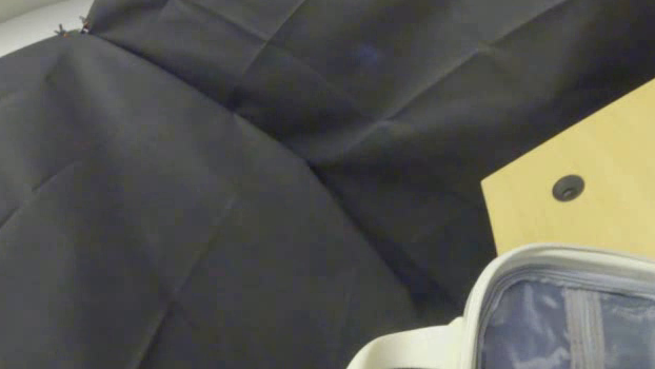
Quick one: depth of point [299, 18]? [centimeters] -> 76.6cm
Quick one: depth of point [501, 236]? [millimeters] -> 505mm
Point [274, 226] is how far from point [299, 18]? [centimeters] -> 61.6cm
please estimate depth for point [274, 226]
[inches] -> 33.4in
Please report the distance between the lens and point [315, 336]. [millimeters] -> 688mm
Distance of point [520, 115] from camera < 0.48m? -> no
